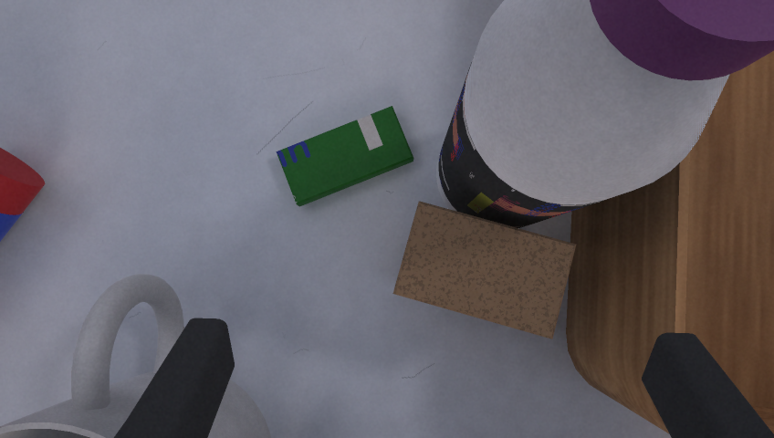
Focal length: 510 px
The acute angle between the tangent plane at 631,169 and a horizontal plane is 68 deg.
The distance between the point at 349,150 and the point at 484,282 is 97 millimeters.
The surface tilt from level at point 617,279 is 90 deg.
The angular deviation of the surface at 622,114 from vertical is 22 deg.
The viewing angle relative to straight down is 6 deg.
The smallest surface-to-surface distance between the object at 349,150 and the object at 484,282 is 25 millimeters.
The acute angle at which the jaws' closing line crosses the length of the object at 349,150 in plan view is 23 deg.
